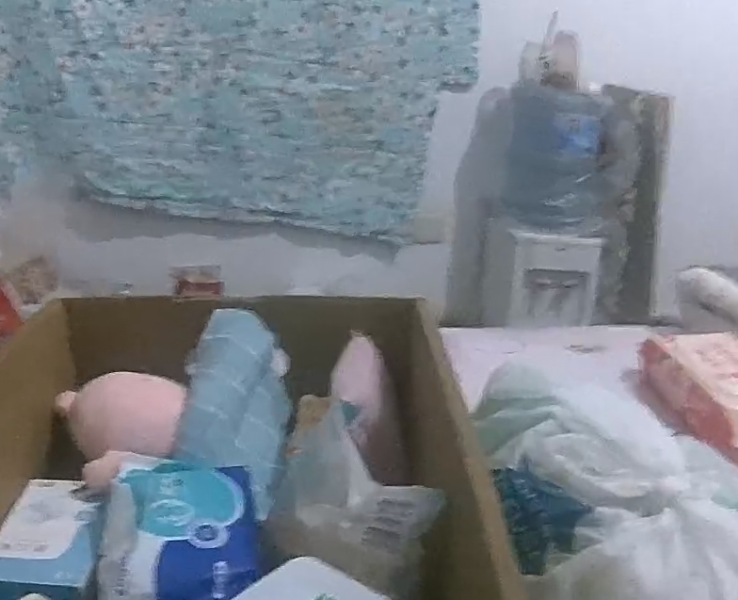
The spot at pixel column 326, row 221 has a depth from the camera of 2.01 m.
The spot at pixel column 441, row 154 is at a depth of 2.00 m.
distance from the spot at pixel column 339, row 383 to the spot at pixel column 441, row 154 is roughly 1.62 m
